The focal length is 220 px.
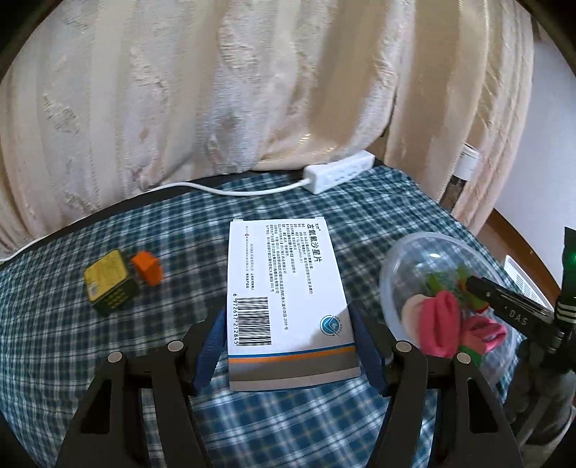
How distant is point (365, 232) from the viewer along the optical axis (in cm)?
31.4

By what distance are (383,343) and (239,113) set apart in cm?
31.5

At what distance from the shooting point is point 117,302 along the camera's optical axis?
0.647ft

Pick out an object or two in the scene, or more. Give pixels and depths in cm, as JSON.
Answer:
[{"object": "yellow-green box", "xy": [108, 286], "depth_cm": 18.6}, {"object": "white medicine box", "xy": [284, 299], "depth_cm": 11.2}, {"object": "orange block", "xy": [147, 268], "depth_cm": 21.2}]

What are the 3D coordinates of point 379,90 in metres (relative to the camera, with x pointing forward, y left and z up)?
(0.263, -0.142, 0.238)

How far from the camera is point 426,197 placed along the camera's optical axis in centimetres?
40.8

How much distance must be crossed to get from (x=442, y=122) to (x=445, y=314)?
47.7cm

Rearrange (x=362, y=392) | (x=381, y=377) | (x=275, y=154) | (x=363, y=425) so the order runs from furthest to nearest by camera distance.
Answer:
(x=275, y=154) > (x=362, y=392) > (x=363, y=425) > (x=381, y=377)

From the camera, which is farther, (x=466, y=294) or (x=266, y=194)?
(x=266, y=194)

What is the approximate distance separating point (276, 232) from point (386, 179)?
40.1 centimetres

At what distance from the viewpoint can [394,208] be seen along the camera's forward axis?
0.37 meters

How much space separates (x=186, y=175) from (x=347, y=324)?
1.278ft

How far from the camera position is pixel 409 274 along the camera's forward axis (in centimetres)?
26.1

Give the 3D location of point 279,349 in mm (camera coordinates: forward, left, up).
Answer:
(98, 4, -50)

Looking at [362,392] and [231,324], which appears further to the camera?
[362,392]

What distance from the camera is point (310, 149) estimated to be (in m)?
0.37

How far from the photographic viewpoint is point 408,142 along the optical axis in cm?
49.1

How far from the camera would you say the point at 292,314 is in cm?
10.8
